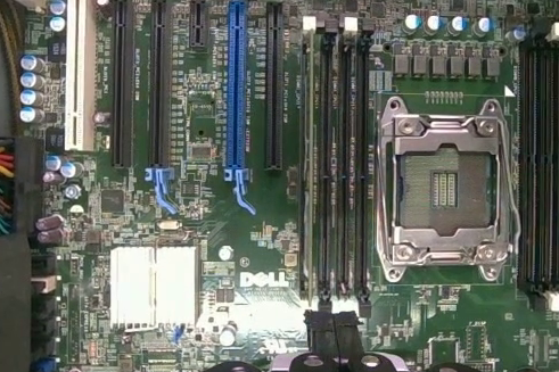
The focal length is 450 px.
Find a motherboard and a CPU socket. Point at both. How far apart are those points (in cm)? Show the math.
Motherboard: pixel (320, 117), depth: about 25.0 cm
CPU socket: pixel (444, 193), depth: about 25.2 cm
Difference across the image: about 8.2 cm
Depth difference = 25.2 - 25.0 = 0.2 cm
Distance = sqrt(difference across the image^2 + depth difference^2) = sqrt(8.2^2 + 0.2^2) = 8.2 cm
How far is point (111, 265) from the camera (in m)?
0.24
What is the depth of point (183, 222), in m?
0.25
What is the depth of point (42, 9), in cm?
24.1
